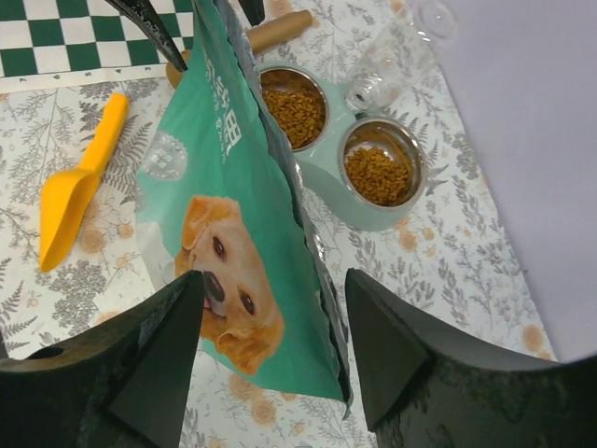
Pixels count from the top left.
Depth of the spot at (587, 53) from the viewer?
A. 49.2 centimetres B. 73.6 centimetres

A. 49.2 centimetres

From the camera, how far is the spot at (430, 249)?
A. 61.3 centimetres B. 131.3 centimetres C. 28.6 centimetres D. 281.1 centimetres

A. 61.3 centimetres

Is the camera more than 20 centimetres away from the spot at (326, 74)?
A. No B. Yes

B. Yes

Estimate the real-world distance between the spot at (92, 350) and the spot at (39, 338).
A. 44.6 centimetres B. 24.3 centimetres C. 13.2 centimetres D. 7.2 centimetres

A. 44.6 centimetres

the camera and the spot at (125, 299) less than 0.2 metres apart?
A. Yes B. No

B. No

